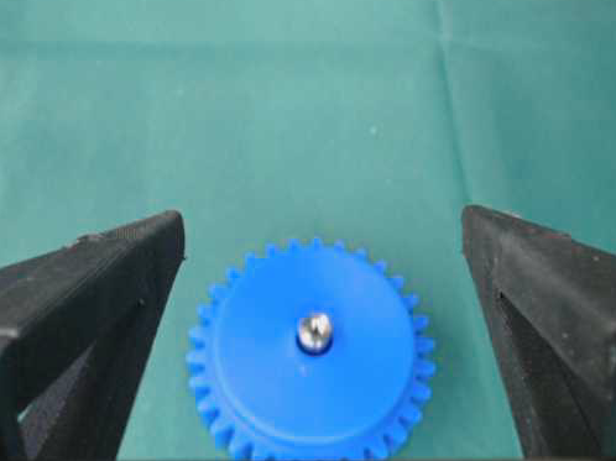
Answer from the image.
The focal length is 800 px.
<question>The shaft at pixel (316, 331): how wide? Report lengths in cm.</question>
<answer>1.1 cm wide.</answer>
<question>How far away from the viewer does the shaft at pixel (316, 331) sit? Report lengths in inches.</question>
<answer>It's roughly 11.0 in from the lens.</answer>
